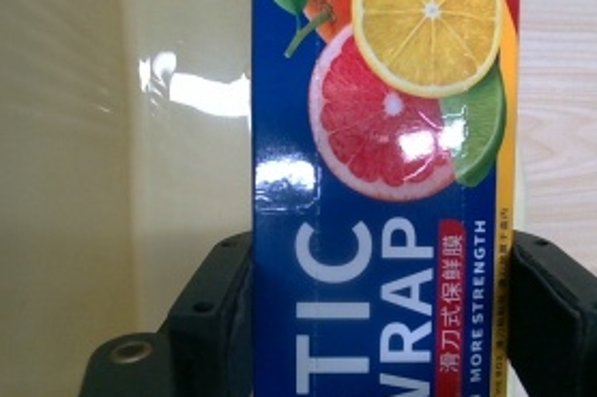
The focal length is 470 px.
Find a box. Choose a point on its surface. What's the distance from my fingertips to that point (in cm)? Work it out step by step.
Where the fingertips would meet: pixel (372, 267), depth: about 11.4 cm
Box: pixel (387, 54), depth: about 8.8 cm
Ahead = object depth - fingertip depth = 8.8 - 11.4 = -2.6 cm
Right of the fingertips: about 0.1 cm
Down from the fingertips: about -4.2 cm
Total distance = sqrt(ahead^2 + right^2 + down^2) = sqrt((-2.6)^2 + 0.1^2 + (-4.2)^2) = 4.9 cm
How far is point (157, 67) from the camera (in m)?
0.262
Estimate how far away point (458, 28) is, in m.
0.089
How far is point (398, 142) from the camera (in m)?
0.089
